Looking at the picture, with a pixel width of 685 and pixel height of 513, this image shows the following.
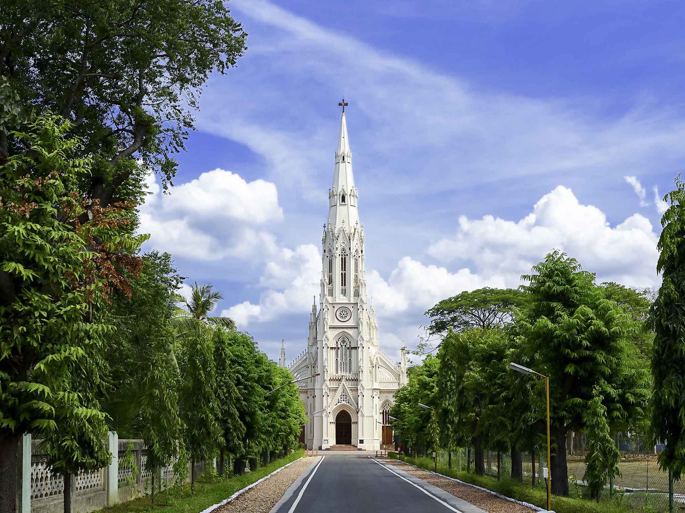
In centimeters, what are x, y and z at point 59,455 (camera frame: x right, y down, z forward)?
(-507, 357, 1276)

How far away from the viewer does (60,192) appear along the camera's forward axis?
40.1ft

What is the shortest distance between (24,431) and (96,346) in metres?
1.92

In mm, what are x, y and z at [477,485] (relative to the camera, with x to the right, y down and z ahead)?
(5842, 9914, 30812)

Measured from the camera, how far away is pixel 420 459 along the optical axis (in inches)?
2071

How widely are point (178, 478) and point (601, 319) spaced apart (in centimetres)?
1540

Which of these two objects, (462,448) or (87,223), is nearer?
(87,223)

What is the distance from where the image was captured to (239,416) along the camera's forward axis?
115 feet

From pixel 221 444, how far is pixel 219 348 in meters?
4.16

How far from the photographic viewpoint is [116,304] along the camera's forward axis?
2470 cm

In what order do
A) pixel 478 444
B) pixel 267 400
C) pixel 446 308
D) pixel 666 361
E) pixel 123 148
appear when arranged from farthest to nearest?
1. pixel 446 308
2. pixel 267 400
3. pixel 478 444
4. pixel 123 148
5. pixel 666 361

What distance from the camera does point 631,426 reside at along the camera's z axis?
22.2m

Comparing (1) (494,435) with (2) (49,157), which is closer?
(2) (49,157)

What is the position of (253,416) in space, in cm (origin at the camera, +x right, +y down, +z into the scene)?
(-438, 785, 3494)

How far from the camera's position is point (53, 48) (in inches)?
805

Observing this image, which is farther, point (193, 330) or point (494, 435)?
point (193, 330)

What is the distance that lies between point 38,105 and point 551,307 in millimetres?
16650

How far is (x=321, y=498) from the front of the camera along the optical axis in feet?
82.5

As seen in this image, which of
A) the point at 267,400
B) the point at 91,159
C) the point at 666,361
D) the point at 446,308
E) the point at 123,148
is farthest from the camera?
the point at 446,308

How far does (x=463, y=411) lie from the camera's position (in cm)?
3516

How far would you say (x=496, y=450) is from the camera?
30109 millimetres

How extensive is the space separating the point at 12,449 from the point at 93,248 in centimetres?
396

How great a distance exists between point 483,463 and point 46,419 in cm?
3044
